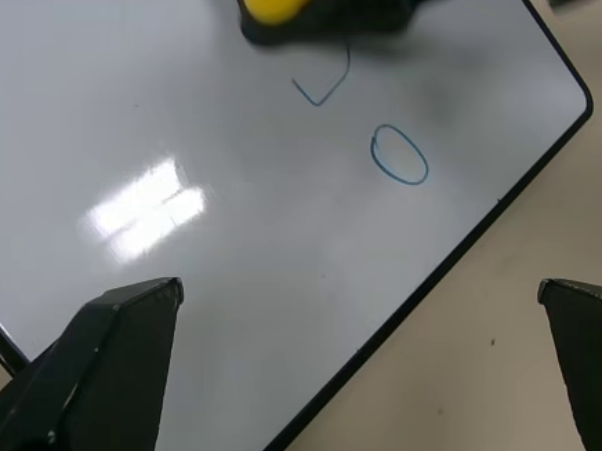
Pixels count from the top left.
For the drawings to get to the whiteboard at pixel (86, 82), it must be dragged across the image to the left.
Toward the drawings, the whiteboard at pixel (86, 82) must move in the image in this vertical direction: down.
